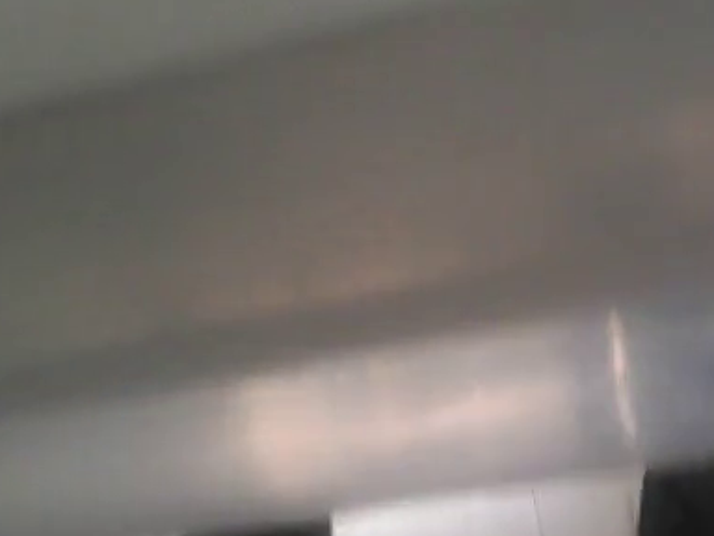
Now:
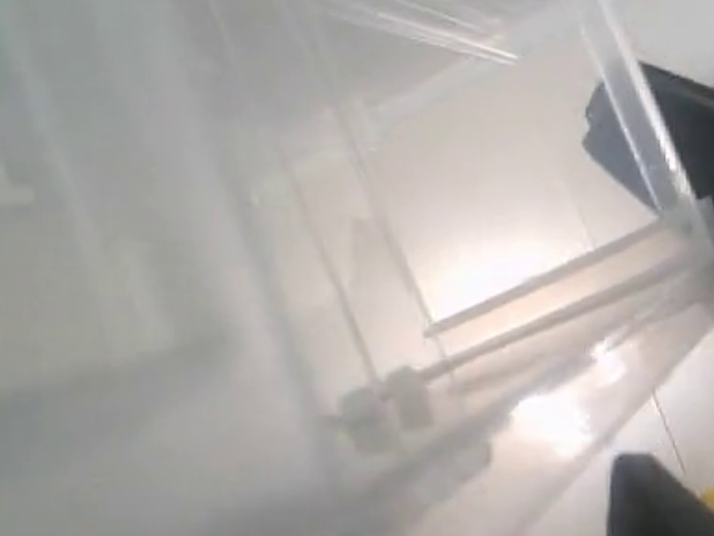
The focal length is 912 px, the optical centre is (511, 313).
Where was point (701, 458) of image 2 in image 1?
out of view
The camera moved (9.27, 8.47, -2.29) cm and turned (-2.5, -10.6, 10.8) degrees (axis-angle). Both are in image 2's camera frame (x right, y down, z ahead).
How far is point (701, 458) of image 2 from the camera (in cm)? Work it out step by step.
In image 1: out of view, so can't triangulate
Estimated depth ≈ 95.7 cm
